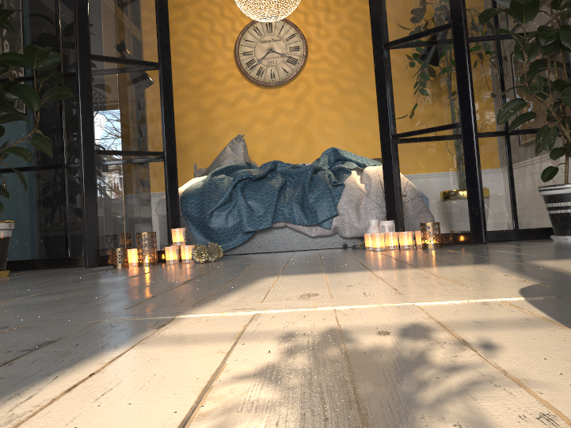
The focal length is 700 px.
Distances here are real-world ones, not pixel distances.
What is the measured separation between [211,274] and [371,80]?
4.56 meters

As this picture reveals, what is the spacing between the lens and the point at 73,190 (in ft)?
14.2

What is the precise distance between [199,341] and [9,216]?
11.9 ft

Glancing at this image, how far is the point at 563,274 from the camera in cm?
184

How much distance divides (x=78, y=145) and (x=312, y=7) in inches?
137

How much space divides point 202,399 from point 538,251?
2523 mm

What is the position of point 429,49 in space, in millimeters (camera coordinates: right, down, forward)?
(815, -934, 3979)

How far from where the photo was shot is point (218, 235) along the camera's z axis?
468cm

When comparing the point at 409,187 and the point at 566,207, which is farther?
the point at 409,187

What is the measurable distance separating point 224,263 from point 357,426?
10.0ft

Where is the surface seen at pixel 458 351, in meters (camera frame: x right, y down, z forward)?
(0.21, 0.17, 0.89)

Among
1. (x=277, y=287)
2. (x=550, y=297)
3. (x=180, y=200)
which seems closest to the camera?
(x=550, y=297)

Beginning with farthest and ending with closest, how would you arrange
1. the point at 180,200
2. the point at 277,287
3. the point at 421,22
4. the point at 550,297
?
the point at 180,200 > the point at 421,22 > the point at 277,287 > the point at 550,297

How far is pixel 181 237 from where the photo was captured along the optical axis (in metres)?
3.89

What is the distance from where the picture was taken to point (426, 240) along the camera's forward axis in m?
3.88

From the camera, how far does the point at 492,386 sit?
70 centimetres

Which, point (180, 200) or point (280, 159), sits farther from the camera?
point (280, 159)

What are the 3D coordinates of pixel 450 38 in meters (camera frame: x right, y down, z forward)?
(0.91, -0.97, 3.88)

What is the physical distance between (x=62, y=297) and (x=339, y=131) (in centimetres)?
510

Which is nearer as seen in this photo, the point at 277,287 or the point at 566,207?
the point at 277,287

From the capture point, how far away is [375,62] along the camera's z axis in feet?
14.0

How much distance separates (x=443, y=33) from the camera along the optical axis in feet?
12.8

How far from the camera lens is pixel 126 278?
9.30 feet
